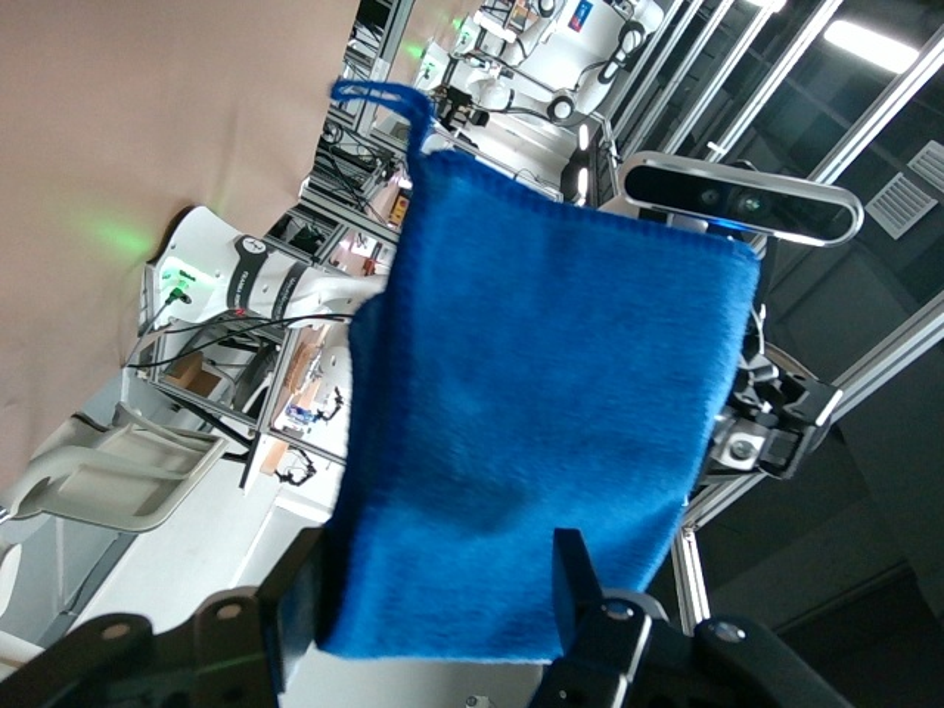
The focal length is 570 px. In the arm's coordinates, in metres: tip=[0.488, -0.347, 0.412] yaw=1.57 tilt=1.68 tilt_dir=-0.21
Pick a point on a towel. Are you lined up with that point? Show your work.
Towel: at (546, 398)
Where the gripper would land if it went straight down: (378, 552)
Error right in the picture ≈ 0.054 m
Error up in the picture ≈ -0.025 m (measured parallel to the ground, though from here the point appears above the landing spot)
Picture right, in the arm's axes = (cos(yaw), sin(yaw)) = (cos(1.57), sin(1.57)) = (0.001, 1.000)
Picture up, in the arm's axes = (-sin(yaw), cos(yaw)) = (-1.000, 0.001)
Move = error right × picture right + error up × picture up = 0.054 × (0.001, 1.000) + (-0.025) × (-1.000, 0.001) = (0.025, 0.054) m
Target = tip + move = (0.488, -0.347) + (0.025, 0.054) = (0.513, -0.293) m
Length of the move = √(0.025² + 0.054²) = 0.060 m
Lined up (within 0.02 m)? 0.060 ≥ 0.02, so no
